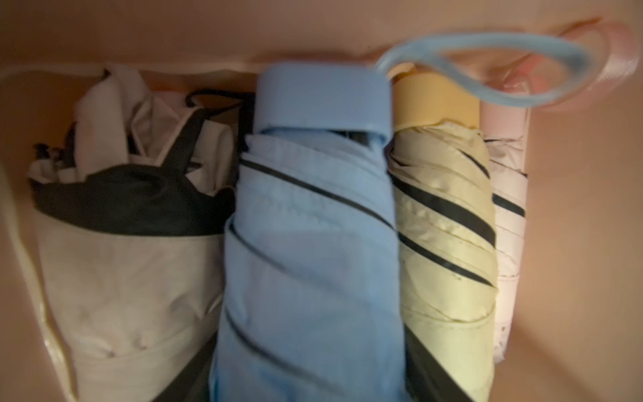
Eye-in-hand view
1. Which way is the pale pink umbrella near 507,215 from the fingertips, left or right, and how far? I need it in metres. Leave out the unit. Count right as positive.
+0.109
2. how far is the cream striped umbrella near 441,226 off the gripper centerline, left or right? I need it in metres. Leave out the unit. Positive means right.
+0.053
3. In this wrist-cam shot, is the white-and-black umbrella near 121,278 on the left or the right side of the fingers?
left
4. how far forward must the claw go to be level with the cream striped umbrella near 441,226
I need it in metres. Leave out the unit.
0.017
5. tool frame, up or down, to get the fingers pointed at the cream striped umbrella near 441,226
up
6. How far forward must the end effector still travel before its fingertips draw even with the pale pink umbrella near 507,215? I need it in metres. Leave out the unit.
0.047
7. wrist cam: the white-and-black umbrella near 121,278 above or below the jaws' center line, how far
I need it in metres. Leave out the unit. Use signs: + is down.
-0.035
